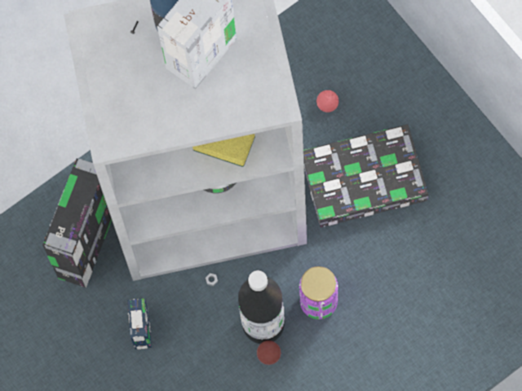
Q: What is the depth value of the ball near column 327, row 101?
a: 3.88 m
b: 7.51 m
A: a
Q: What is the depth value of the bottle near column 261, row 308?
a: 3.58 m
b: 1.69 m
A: a
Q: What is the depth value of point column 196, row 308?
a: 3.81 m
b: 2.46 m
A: a
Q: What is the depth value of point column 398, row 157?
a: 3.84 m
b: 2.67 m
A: a
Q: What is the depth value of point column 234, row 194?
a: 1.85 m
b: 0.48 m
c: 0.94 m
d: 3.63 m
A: d
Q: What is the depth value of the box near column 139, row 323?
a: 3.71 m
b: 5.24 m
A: a
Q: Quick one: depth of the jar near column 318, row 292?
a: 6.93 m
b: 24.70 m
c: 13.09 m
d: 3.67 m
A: d
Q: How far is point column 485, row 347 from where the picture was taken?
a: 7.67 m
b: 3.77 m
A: b
